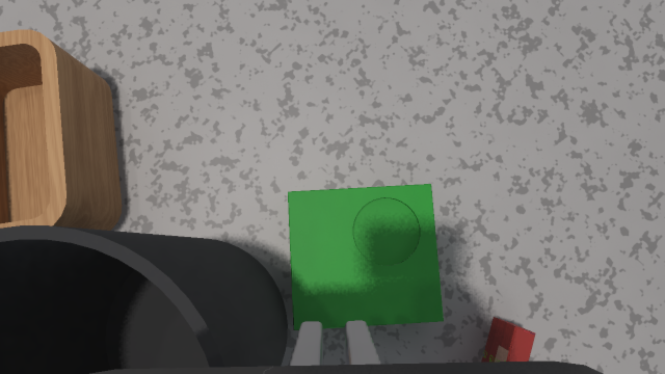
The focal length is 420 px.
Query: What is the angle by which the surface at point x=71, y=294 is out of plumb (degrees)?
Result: 0
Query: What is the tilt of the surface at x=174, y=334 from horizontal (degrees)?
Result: 0
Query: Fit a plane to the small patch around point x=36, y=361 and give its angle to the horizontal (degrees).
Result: 89
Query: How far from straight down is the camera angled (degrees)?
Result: 8
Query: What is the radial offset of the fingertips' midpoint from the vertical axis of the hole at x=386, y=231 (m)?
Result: 0.048
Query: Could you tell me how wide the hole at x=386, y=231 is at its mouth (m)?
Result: 0.037
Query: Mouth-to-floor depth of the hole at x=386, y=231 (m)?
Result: 0.003
